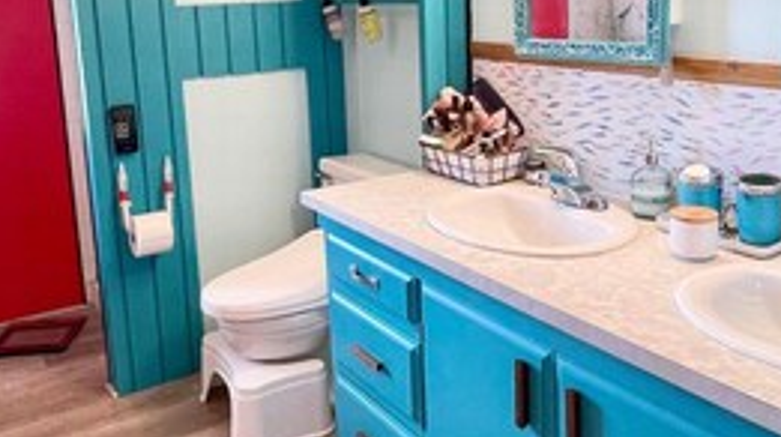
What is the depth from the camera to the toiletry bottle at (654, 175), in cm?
175.1
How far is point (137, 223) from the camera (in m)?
2.652
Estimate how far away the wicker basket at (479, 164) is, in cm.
213.1
